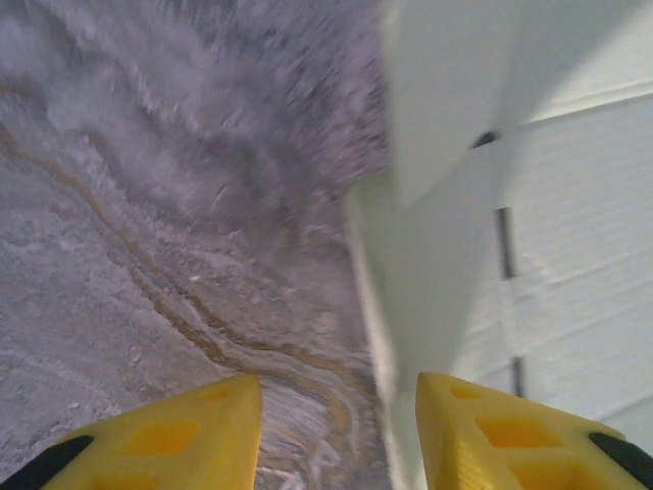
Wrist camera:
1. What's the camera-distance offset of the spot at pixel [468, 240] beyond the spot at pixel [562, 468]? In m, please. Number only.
0.053
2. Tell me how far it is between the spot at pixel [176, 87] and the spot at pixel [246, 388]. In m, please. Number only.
0.065
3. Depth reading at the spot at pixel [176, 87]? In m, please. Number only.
0.086
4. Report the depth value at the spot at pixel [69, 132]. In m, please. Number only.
0.082
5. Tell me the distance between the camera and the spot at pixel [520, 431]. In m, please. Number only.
0.069
